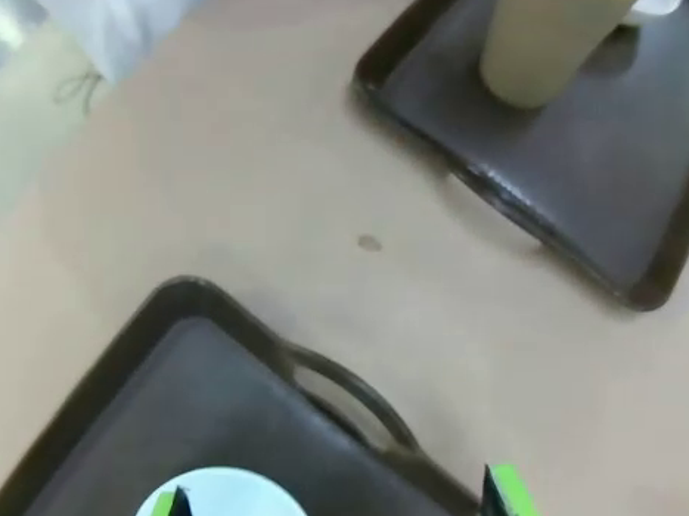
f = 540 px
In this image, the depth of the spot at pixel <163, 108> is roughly 386 mm.
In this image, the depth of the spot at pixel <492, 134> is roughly 390 mm.
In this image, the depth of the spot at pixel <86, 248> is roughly 362 mm.
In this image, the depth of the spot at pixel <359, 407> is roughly 347 mm.
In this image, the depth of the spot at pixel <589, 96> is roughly 402 mm.
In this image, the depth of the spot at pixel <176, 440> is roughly 335 mm.
